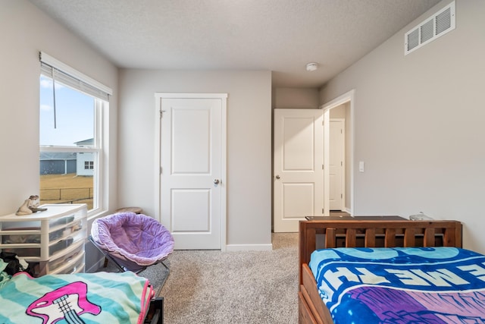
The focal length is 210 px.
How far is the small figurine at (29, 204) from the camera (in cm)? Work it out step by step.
Edge pixels: (16, 215), (46, 208)
Real size ≈ 21.9 cm
Apparent size = √((46 - 16)² + (215 - 208)²) = 31 px
Distance from the camera = focal length × real size / apparent size = 210 × 21.9 / 31 = 148.4 cm
